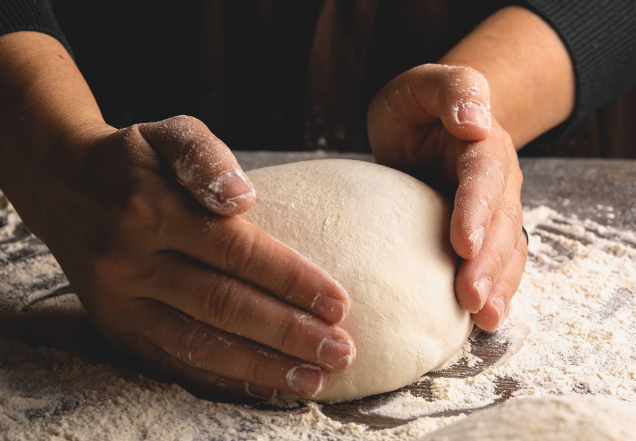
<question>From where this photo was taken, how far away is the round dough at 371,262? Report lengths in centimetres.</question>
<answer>around 46.1 cm</answer>
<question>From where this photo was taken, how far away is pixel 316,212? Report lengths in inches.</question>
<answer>around 18.9 in</answer>
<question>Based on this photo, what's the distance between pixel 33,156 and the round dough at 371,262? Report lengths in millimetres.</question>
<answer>around 221 mm</answer>
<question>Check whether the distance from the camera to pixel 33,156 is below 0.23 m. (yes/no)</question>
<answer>no</answer>
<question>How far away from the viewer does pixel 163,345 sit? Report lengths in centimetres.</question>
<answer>around 44.6 cm</answer>
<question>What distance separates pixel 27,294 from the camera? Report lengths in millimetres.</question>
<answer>around 584 mm</answer>
